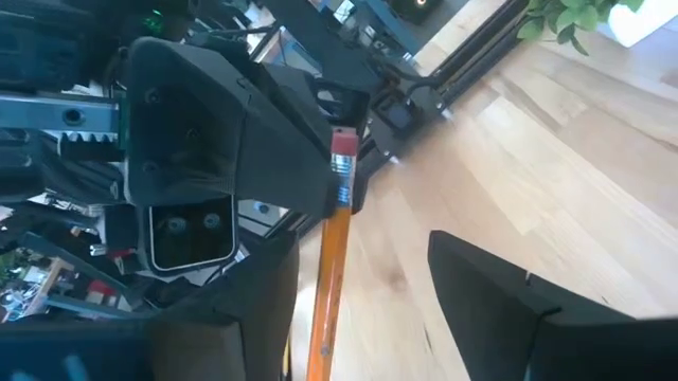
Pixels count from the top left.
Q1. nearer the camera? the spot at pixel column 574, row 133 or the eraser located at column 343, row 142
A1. The eraser located at column 343, row 142 is in front.

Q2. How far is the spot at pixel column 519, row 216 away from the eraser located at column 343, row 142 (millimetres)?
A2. Estimated: 334 millimetres.

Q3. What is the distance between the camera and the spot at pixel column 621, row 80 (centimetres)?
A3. Around 35.3 centimetres.

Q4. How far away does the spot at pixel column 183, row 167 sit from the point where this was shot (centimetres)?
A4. Somewhere near 11.5 centimetres.

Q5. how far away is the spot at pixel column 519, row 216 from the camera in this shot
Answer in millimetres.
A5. About 366 millimetres from the camera.

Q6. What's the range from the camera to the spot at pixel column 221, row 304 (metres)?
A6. Around 0.061 metres.

